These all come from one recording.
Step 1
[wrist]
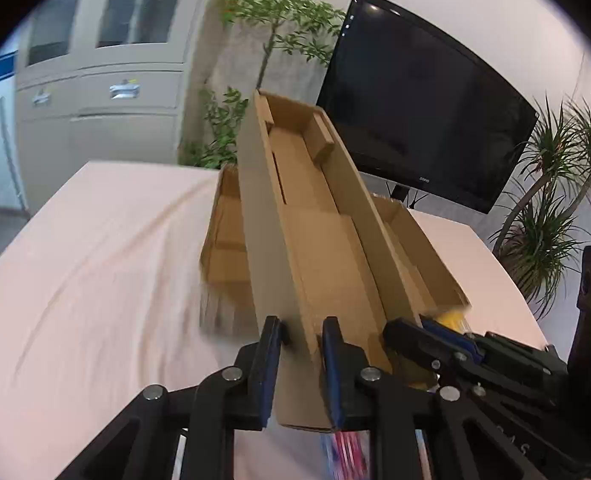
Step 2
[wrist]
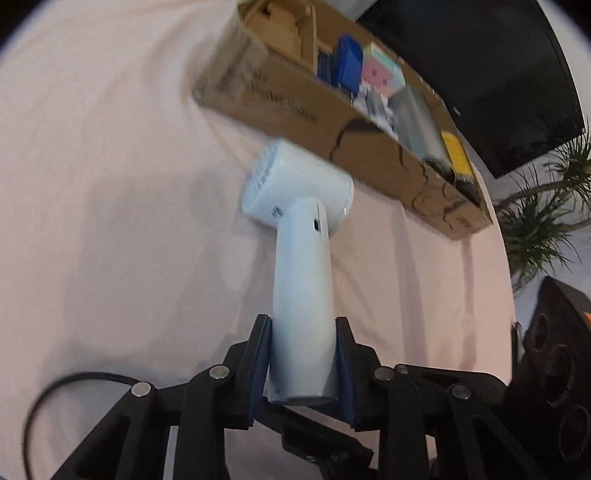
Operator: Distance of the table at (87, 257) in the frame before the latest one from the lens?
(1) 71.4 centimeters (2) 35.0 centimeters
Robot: 2
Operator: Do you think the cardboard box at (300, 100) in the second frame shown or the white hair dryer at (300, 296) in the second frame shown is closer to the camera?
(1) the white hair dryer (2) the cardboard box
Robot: 1
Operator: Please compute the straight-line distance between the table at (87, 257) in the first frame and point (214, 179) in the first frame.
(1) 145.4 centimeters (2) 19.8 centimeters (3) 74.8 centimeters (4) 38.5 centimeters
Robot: 4
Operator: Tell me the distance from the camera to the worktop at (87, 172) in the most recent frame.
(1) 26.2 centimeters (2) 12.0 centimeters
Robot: 2
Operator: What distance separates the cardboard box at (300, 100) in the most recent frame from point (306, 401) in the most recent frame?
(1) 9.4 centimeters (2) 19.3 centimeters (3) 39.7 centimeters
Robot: 2
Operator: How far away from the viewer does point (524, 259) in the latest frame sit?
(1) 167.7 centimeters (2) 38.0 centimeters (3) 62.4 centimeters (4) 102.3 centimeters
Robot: 4
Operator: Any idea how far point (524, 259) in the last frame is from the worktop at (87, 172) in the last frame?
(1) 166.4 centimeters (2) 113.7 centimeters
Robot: 1
